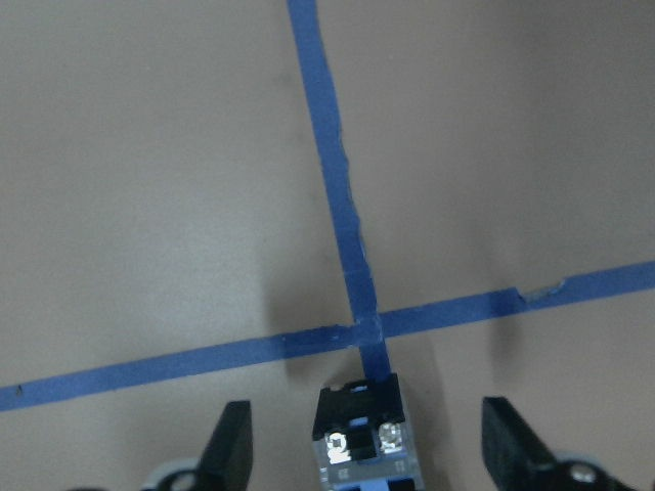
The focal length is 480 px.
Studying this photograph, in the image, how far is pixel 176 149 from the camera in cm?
16.8

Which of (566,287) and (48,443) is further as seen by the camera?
(48,443)

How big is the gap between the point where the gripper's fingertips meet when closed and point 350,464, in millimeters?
18

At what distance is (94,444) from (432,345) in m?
0.14

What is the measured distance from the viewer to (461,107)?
16.0cm

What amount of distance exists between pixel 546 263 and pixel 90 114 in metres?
0.17

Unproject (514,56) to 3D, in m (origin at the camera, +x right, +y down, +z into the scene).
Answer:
(0.061, -0.063, 0.157)

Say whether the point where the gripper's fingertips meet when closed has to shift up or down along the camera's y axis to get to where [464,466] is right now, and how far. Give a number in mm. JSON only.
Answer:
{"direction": "down", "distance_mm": 26}

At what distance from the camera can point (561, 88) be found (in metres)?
0.16

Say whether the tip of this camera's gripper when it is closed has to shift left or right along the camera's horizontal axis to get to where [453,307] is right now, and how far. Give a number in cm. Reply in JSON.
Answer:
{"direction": "right", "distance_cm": 3.3}

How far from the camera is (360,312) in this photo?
0.568 ft

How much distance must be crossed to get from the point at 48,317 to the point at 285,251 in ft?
0.31

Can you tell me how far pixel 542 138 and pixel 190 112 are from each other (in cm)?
12.1

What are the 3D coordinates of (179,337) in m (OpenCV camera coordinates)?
(-0.056, 0.034, 0.179)

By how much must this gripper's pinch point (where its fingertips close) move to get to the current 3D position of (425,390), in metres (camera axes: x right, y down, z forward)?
(0.024, -0.005, 0.016)

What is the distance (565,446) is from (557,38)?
14.5 cm

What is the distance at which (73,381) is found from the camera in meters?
0.18

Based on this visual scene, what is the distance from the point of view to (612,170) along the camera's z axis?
161 mm

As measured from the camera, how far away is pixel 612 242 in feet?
0.54

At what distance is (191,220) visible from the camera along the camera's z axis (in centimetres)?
17.2

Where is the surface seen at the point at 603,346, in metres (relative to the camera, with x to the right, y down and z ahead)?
(0.098, 0.036, 0.170)

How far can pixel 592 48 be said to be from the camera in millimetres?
155

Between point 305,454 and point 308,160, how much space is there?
11.2 cm

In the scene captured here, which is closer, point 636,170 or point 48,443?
point 636,170
